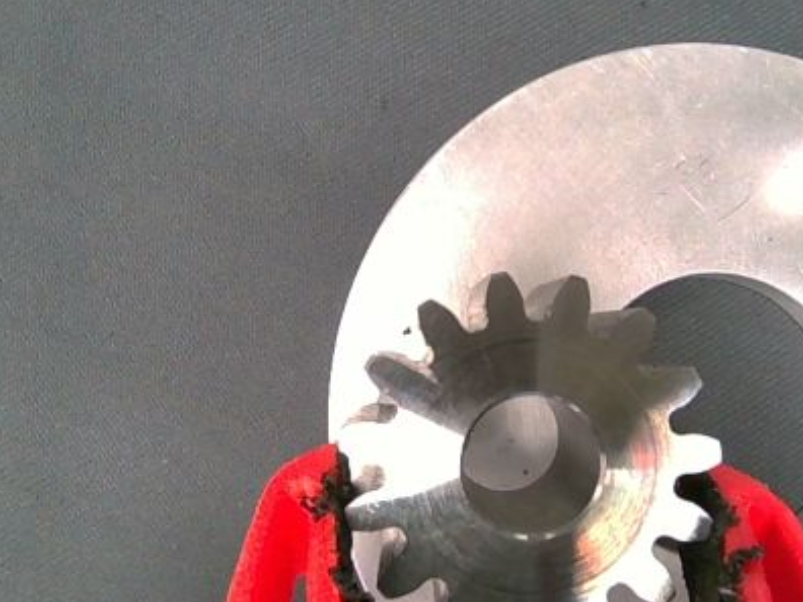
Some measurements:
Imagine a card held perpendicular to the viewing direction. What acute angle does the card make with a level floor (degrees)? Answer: Approx. 5°
